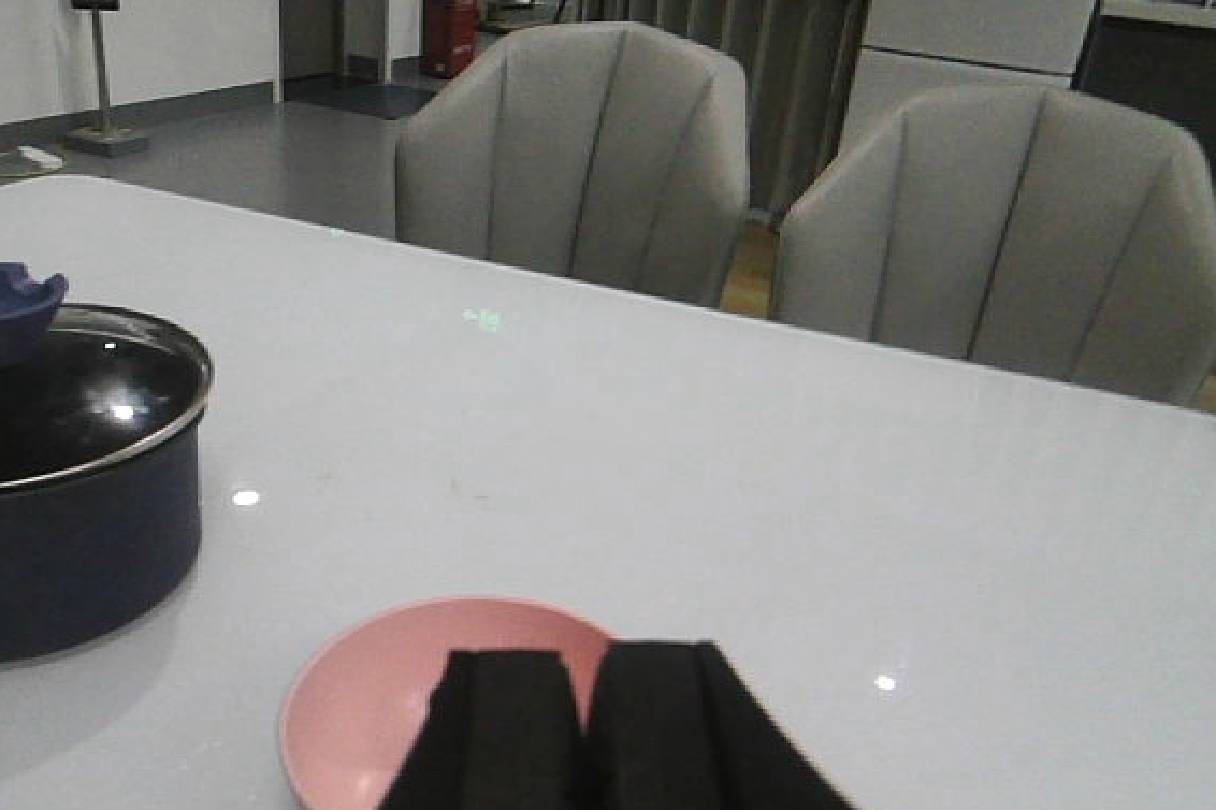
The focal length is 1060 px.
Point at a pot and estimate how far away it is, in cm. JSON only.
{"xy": [37, 420], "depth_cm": 45.5}
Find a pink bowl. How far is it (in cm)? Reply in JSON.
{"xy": [357, 699], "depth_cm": 39.2}
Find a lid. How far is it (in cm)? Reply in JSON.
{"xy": [114, 381], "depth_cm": 49.0}
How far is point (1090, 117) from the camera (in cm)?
122.4
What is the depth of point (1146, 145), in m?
1.19
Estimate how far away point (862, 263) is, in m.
1.27
